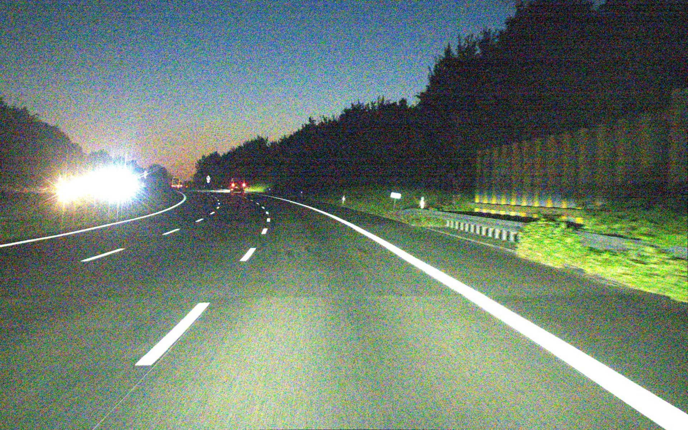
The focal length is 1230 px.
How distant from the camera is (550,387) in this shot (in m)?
9.87

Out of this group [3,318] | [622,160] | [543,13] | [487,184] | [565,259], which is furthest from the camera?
[543,13]

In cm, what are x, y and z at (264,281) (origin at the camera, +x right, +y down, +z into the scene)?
(-136, 125, 2166)

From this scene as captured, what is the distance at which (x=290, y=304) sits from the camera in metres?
17.3

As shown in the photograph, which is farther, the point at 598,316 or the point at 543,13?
the point at 543,13

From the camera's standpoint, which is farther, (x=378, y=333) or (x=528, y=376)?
(x=378, y=333)

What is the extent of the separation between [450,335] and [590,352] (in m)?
1.89

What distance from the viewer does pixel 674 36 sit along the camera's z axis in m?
29.0

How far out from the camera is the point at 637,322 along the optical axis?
14771 millimetres

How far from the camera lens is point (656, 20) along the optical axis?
98.3 feet

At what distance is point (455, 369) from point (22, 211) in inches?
1462

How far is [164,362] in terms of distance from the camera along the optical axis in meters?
11.2

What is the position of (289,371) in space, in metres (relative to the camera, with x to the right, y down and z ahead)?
(-0.45, 1.39, 10.67)

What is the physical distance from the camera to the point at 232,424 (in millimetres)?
8139

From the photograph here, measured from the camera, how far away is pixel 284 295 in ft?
61.9

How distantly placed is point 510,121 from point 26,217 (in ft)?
88.0

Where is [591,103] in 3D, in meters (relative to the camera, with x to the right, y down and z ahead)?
(10.50, -4.48, 51.75)

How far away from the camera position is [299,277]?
22.6m

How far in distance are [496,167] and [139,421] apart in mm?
41215

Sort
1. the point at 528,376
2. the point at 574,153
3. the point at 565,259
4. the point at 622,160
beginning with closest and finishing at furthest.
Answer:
the point at 528,376 → the point at 565,259 → the point at 622,160 → the point at 574,153

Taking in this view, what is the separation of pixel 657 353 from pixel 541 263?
14.7m

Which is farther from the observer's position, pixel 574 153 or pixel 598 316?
pixel 574 153

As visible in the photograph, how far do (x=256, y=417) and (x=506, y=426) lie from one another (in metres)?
1.71
